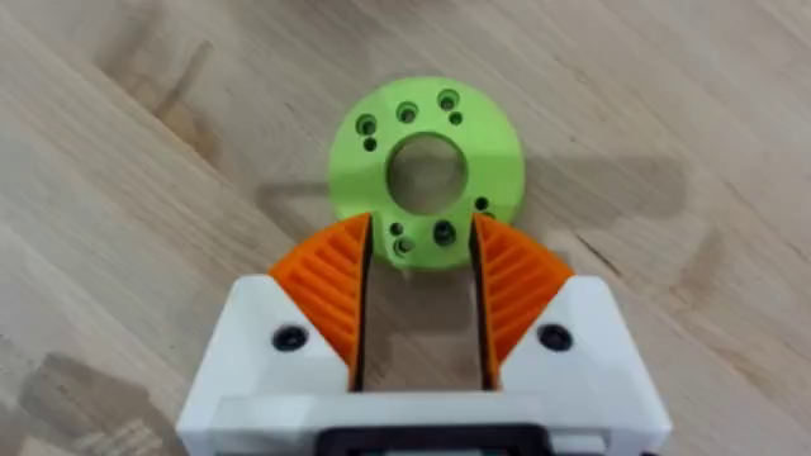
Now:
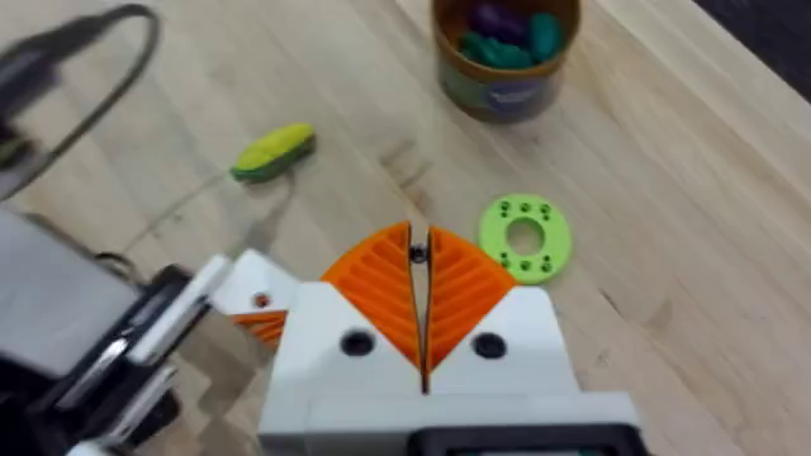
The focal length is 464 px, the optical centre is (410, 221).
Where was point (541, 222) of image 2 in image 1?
[450, 132]
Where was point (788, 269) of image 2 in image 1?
out of view
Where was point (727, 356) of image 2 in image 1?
out of view
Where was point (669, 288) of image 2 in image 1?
[715, 207]
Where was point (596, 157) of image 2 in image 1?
out of view
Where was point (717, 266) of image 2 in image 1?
[809, 144]
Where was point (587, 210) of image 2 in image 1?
[540, 82]
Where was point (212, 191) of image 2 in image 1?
out of view
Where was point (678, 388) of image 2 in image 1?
[739, 388]
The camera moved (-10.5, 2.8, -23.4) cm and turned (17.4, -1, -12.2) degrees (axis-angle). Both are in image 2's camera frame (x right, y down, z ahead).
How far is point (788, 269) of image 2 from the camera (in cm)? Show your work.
Same point in image 1: out of view, so can't triangulate
Estimated depth: about 44.9 cm
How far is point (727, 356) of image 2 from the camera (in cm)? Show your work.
Same point in image 1: out of view, so can't triangulate
Estimated depth: about 42.9 cm
